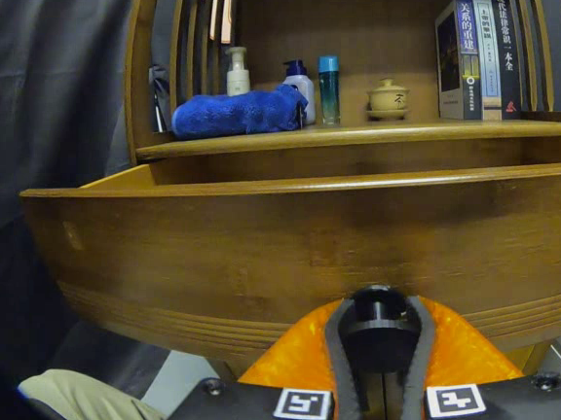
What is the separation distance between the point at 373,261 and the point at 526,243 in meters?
0.077

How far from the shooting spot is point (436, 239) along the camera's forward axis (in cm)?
13.1

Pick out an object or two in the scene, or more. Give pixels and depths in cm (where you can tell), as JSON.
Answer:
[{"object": "white pump bottle", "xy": [237, 70], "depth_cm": 54.4}, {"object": "wide brown wooden drawer", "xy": [373, 243], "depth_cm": 13.8}, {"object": "dark round knob", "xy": [377, 312]}, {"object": "slim teal bottle", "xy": [329, 88], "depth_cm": 53.1}, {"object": "wooden tabletop", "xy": [431, 130], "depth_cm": 26.0}, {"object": "small beige lidded ceramic jar", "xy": [390, 99], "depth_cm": 50.4}]

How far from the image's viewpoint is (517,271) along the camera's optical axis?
0.127m

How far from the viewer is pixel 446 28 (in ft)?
1.371

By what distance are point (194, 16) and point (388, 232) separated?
486 millimetres

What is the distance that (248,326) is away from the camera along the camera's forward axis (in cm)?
17.5

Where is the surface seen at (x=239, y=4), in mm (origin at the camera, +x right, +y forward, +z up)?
(-134, 558, 496)

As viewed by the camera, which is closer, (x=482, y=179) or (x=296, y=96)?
(x=482, y=179)

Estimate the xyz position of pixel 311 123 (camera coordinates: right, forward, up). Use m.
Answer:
(0.052, 0.569, 0.181)

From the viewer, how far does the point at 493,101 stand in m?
0.381

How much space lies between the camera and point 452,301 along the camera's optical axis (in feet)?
0.462

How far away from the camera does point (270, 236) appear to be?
0.489 ft

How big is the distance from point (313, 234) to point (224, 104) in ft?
0.960

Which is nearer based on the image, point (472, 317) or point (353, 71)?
point (472, 317)

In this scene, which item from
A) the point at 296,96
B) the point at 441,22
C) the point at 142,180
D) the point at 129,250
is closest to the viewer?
the point at 129,250

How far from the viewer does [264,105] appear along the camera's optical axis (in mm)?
368

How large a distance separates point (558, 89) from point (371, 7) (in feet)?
2.107
